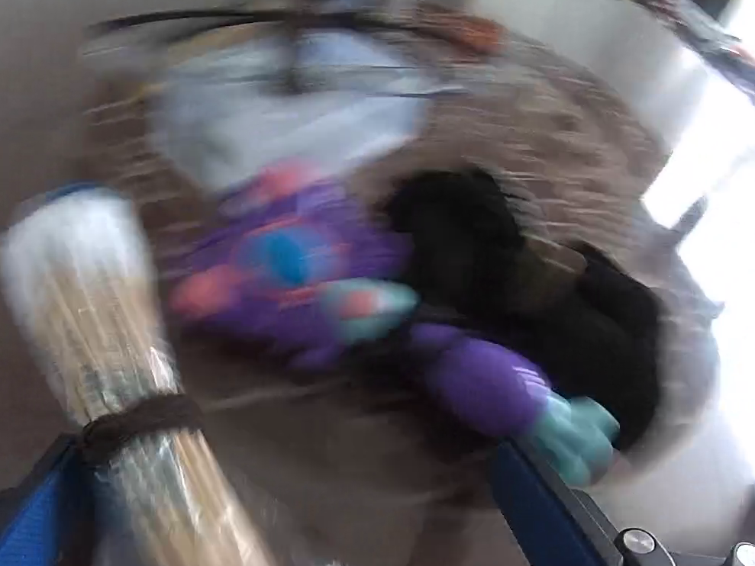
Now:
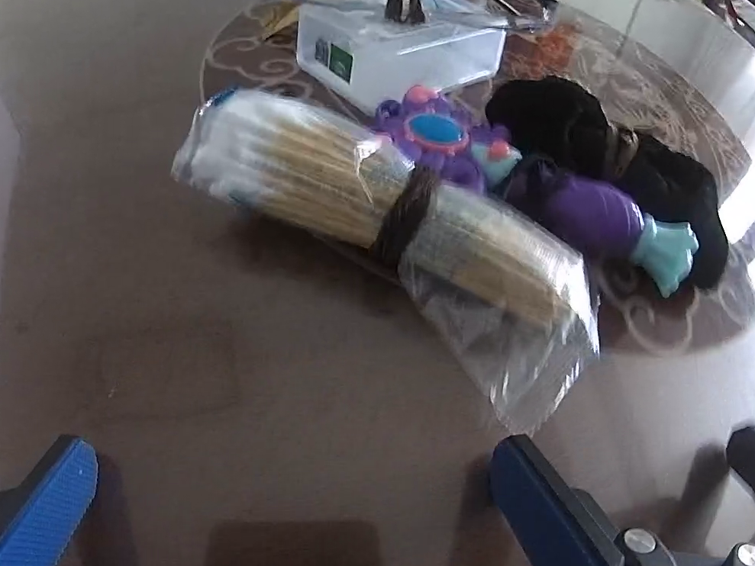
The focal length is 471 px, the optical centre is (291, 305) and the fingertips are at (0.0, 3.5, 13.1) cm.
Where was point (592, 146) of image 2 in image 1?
[501, 267]
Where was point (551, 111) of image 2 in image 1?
[457, 220]
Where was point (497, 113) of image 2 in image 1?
[393, 211]
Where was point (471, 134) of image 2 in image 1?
[338, 260]
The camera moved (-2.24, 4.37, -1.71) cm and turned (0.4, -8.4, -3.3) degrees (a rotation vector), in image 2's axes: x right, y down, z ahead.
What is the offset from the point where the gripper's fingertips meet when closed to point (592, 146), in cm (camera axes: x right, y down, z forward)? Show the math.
In image 1: (501, 267)
Lens distortion: too large to triangulate
Depth by eye ≈ 13.8 cm
Right of the camera ≈ 10.9 cm
Down from the camera ≈ -5.8 cm
Offset = (right, down, depth) - fingertips = (10.9, -5.8, 13.8) - (0.0, 3.5, 13.1) = (10.9, -9.3, 0.7) cm
Would closing now pinch that exact spot? no
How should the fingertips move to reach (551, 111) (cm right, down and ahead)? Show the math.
In image 1: (457, 220)
Lens distortion: too large to triangulate
Depth by eye ≈ 14.1 cm
Right of the camera ≈ 9.4 cm
Down from the camera ≈ -7.0 cm
Offset = (right, down, depth) - fingertips = (9.4, -7.0, 14.1) - (0.0, 3.5, 13.1) = (9.4, -10.5, 1.0) cm
Would closing now pinch that exact spot? no
